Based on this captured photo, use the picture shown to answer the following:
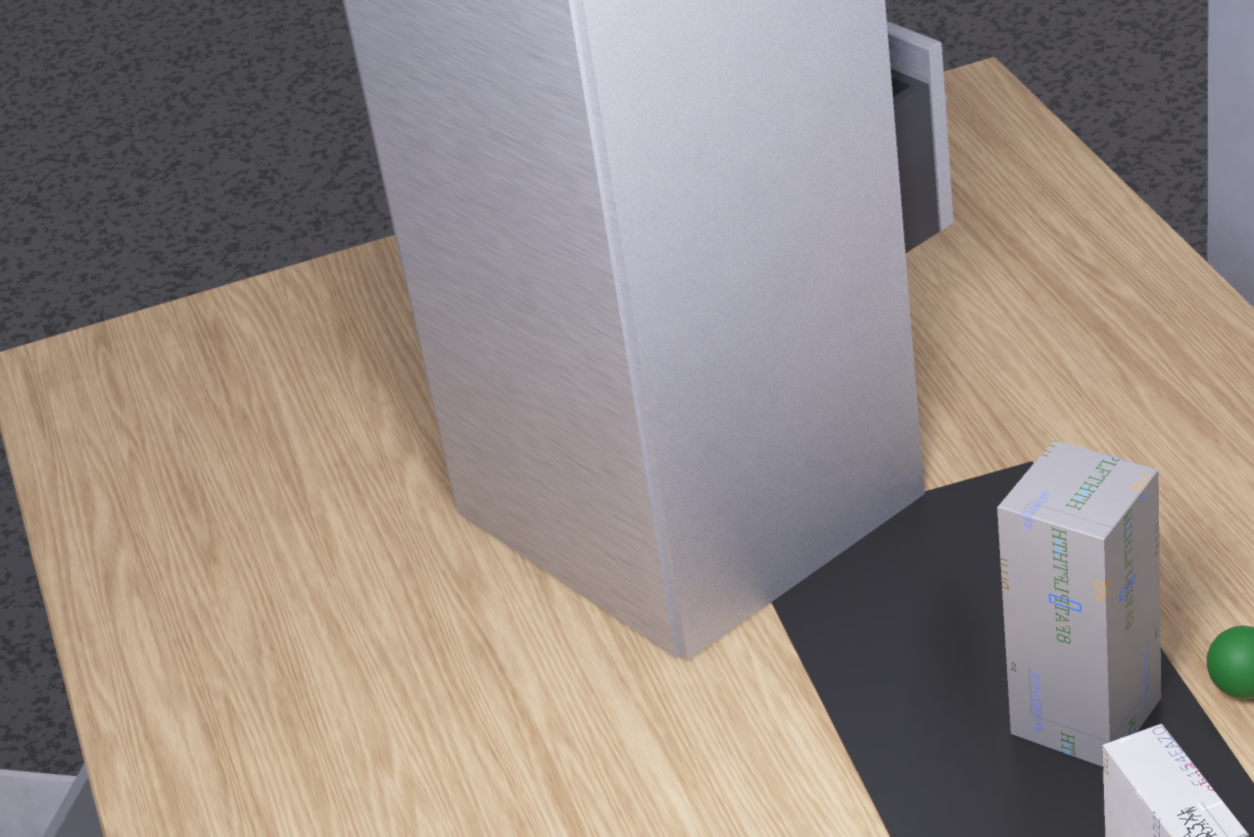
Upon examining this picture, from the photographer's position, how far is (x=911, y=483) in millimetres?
1829

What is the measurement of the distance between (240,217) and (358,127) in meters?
0.27

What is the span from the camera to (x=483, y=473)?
183.2 cm

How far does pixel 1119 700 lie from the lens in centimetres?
158.5

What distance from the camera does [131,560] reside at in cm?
190.9

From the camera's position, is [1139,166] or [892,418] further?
[1139,166]

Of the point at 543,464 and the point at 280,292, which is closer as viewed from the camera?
the point at 543,464

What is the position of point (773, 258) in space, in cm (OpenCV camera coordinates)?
(9.3, -10.1, 163.4)

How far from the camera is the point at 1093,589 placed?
1522mm

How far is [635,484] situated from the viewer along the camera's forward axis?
1.66 m

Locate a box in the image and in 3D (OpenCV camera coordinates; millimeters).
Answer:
[1082,599], at (270, 107, 1533)

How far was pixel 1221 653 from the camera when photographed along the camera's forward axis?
162.2 cm

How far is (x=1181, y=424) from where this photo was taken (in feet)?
6.14

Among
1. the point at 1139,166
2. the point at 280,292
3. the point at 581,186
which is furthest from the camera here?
the point at 1139,166

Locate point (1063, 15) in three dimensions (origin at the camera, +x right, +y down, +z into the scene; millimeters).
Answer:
(663, -612, 3923)

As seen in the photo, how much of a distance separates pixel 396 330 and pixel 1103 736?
75.3 centimetres

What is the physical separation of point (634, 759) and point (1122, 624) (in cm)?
33.0

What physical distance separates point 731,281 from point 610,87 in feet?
0.61
